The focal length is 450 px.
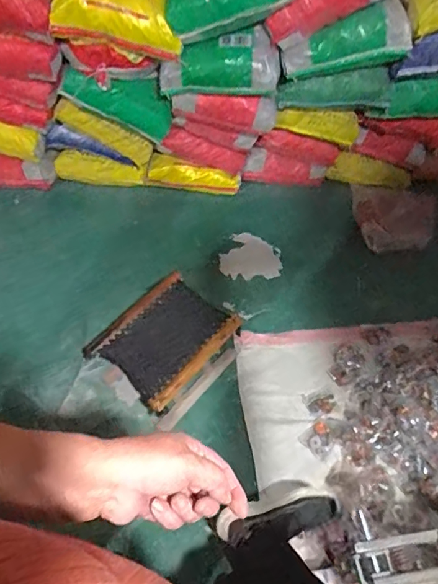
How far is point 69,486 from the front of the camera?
341 millimetres

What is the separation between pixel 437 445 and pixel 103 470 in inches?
46.14

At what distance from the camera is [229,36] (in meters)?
1.290

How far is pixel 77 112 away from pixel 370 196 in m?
1.179

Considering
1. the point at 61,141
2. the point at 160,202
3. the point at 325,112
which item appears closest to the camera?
the point at 325,112

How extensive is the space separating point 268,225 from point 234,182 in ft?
0.744

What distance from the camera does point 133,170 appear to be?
1.786 metres

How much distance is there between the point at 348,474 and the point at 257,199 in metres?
1.119

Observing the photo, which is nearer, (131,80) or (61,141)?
(131,80)

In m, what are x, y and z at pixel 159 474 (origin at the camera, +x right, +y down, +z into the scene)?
(-0.048, 0.147, 0.365)

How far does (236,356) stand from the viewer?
1.451 meters

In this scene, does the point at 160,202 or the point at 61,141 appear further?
the point at 160,202

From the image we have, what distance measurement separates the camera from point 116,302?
162.8cm

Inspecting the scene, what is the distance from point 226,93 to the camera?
1393mm

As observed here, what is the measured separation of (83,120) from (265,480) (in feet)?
4.305

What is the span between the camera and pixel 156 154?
173.6 centimetres

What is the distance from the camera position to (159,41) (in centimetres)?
126.7

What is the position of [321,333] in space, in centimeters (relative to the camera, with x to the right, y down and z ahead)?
(34.5, 14.1, 152.9)

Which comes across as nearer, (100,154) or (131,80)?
(131,80)

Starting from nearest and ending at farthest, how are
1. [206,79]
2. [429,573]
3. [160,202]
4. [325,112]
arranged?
[429,573] < [206,79] < [325,112] < [160,202]

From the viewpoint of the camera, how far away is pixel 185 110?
149.0 centimetres

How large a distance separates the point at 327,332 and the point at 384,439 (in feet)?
1.276

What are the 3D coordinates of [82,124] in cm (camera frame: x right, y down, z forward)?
(-47.9, -58.8, 159.4)
